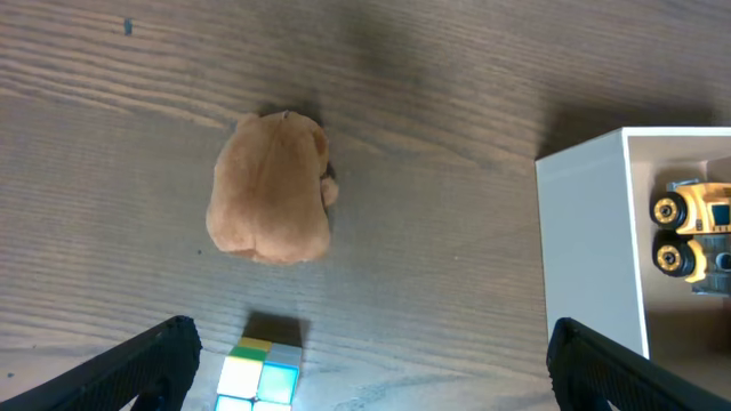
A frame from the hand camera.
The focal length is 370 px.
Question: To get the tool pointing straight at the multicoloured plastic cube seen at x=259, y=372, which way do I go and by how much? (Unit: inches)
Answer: Shift it 2.9 inches to the left and 5.6 inches down.

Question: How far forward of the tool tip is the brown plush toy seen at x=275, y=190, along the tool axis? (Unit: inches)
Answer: Around 5.5 inches to go.

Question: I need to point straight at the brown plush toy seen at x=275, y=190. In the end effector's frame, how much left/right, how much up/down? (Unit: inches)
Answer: Aligning the claw with the brown plush toy seen at x=275, y=190 in the gripper's frame takes 2.3 inches to the left and 0.8 inches down.

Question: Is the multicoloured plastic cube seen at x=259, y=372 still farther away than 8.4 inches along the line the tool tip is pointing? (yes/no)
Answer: No

